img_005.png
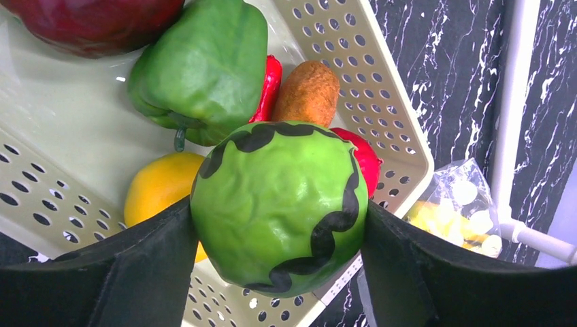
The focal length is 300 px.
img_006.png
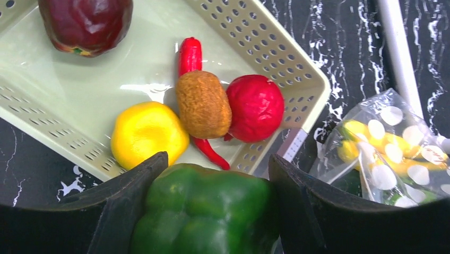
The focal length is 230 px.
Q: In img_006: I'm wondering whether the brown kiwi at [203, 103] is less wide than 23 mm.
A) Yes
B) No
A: B
